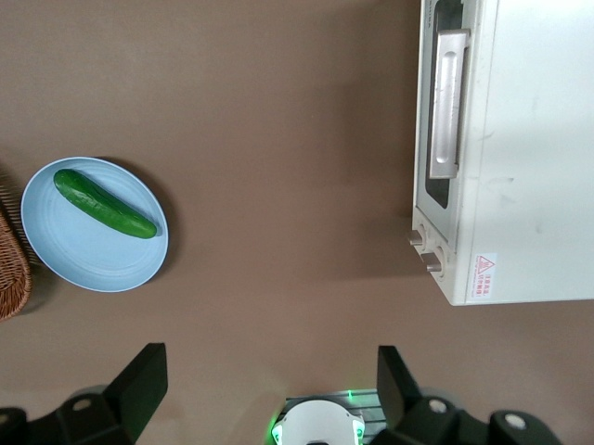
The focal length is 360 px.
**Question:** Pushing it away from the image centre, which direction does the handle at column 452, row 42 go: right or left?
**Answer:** right

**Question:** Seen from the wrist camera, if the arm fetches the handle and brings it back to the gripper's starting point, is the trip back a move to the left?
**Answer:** yes

